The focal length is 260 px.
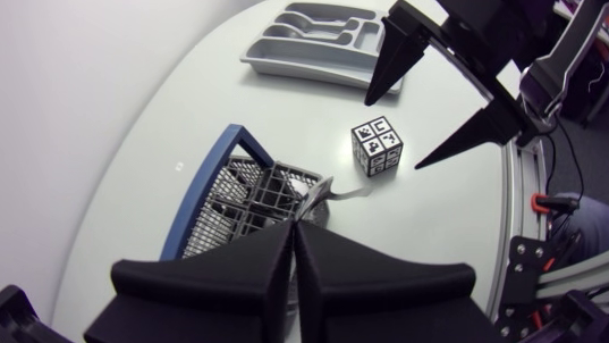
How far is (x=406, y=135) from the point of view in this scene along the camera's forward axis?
1.413 feet

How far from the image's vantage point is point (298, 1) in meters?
0.625

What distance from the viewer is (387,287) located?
0.132 ft

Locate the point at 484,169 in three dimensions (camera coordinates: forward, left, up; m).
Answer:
(0.370, -0.315, -0.001)

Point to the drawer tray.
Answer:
(270, 60)

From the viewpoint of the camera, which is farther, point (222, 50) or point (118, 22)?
point (222, 50)

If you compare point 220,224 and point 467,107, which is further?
point 467,107

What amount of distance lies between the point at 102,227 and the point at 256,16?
0.782 m

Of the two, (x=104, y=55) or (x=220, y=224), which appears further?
(x=104, y=55)

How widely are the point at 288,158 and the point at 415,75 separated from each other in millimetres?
327

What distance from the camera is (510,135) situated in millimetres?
141

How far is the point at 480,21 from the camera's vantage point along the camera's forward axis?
0.097m

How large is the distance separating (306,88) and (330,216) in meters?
0.283

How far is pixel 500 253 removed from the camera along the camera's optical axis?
0.301m

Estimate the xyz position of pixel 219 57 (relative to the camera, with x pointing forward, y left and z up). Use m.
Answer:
(0.657, 0.242, 0.325)

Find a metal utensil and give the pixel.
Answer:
[327,191]

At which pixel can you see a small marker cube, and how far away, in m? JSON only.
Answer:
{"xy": [378, 144], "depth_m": 0.366}

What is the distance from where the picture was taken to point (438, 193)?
37.3 centimetres

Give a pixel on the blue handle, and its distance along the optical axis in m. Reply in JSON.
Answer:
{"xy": [205, 189], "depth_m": 0.203}

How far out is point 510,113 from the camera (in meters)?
0.138

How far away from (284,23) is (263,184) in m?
0.480
